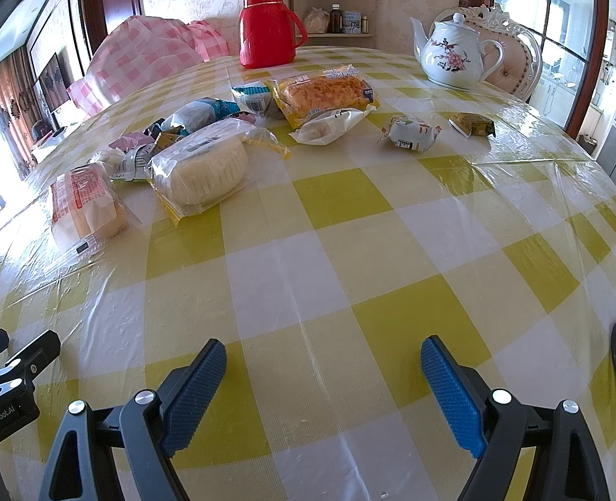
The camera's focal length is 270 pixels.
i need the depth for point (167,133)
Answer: around 20.5 centimeters
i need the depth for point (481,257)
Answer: around 14.6 centimeters
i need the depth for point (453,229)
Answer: around 16.3 centimeters
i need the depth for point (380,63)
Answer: around 52.0 centimeters
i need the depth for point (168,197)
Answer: around 16.4 centimeters
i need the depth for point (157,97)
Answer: around 48.2 centimeters
